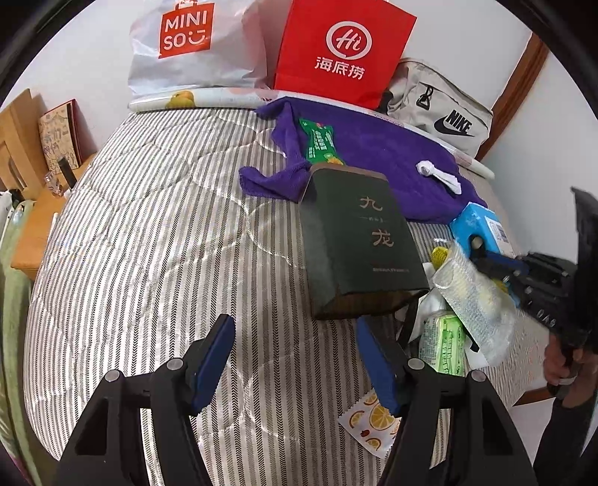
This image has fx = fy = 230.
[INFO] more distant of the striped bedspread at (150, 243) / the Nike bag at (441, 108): Nike bag
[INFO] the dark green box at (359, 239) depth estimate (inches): 5.9
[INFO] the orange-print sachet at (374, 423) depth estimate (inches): 5.7
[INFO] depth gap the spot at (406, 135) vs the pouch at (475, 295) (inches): 8.0
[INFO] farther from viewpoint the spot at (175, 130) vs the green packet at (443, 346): spot at (175, 130)
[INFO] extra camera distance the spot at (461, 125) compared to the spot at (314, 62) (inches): 2.6
